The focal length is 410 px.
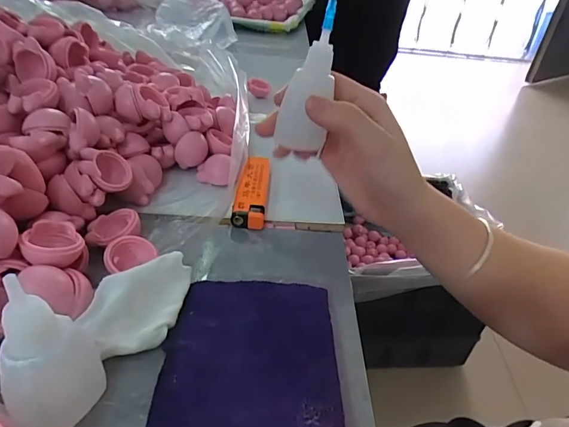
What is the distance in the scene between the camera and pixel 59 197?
0.251 m

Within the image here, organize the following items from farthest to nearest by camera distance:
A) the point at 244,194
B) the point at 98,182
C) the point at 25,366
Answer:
the point at 244,194 > the point at 98,182 > the point at 25,366

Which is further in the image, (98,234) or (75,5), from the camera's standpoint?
(75,5)

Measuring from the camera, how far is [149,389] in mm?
192

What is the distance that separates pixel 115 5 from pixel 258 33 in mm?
285

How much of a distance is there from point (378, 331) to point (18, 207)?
0.916m

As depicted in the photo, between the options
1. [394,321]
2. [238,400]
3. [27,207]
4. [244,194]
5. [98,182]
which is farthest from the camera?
[394,321]

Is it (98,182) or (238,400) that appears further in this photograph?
(98,182)

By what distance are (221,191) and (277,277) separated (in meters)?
0.096

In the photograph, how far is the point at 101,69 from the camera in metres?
0.332

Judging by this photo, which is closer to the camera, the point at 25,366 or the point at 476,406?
the point at 25,366

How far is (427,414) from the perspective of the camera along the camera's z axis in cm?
105.2

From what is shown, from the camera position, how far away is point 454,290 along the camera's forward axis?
321mm

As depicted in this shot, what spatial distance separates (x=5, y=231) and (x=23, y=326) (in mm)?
79

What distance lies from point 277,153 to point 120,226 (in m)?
0.116

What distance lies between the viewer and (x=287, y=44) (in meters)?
0.778

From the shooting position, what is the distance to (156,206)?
29.9 cm

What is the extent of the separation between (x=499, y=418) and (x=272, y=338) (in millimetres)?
1080

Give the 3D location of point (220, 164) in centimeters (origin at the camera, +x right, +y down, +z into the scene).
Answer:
(-5.1, -3.9, 32.7)

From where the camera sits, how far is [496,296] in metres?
0.319

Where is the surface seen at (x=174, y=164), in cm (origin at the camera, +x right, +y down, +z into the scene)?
(-8.8, -3.9, 33.1)

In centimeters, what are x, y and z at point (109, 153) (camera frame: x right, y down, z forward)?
(-11.6, -4.0, 27.3)

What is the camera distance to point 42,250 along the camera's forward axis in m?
0.202
